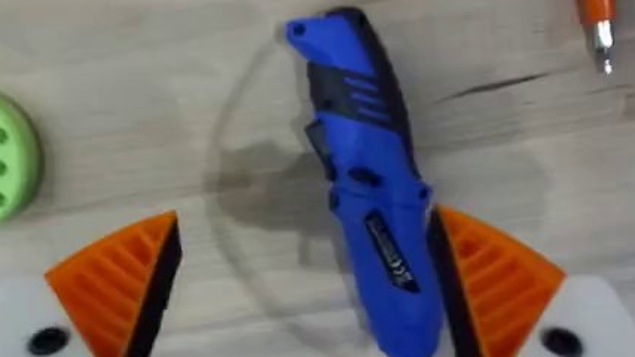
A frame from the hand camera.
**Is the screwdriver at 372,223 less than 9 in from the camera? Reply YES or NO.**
NO

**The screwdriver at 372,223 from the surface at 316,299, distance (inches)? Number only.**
3.1

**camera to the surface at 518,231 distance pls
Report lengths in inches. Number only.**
13.2

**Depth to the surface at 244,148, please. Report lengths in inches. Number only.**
12.9

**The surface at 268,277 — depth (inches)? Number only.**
13.4

